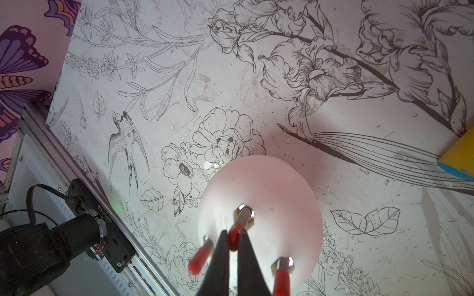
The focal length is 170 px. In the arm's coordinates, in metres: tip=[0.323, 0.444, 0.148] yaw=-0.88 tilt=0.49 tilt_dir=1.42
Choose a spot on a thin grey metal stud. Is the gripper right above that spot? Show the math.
Thin grey metal stud: pixel (244, 216)
Going straight down, the gripper lands at: (233, 240)
Error right in the picture: about 0.001 m
Error up in the picture: about 0.003 m
Picture right, in the arm's axes = (cos(yaw), sin(yaw)) = (cos(-0.88), sin(-0.88)) = (0.637, -0.771)
Picture up, in the arm's axes = (-sin(yaw), cos(yaw)) = (0.771, 0.637)
Move = error right * picture right + error up * picture up = 0.001 * (0.637, -0.771) + 0.003 * (0.771, 0.637) = (0.003, 0.001) m
Goal = tip + move = (0.323, 0.444) + (0.003, 0.001) = (0.326, 0.445) m
Length of the move = sqrt(0.003^2 + 0.001^2) = 0.003 m
Lined up (within 0.02 m)? 0.003 < 0.02, so yes
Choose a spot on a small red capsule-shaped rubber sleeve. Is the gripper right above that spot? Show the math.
Small red capsule-shaped rubber sleeve: pixel (232, 231)
Going straight down, the gripper lands at: (233, 240)
Error right in the picture: about 0.000 m
Error up in the picture: about 0.004 m
Picture right, in the arm's axes = (cos(yaw), sin(yaw)) = (cos(-0.88), sin(-0.88)) = (0.637, -0.771)
Picture up, in the arm's axes = (-sin(yaw), cos(yaw)) = (0.771, 0.637)
Move = error right * picture right + error up * picture up = 0.000 * (0.637, -0.771) + 0.004 * (0.771, 0.637) = (0.003, 0.003) m
Goal = tip + move = (0.323, 0.444) + (0.003, 0.003) = (0.326, 0.447) m
Length of the move = sqrt(0.003^2 + 0.003^2) = 0.004 m
Lined up (within 0.02 m)? 0.004 < 0.02, so yes
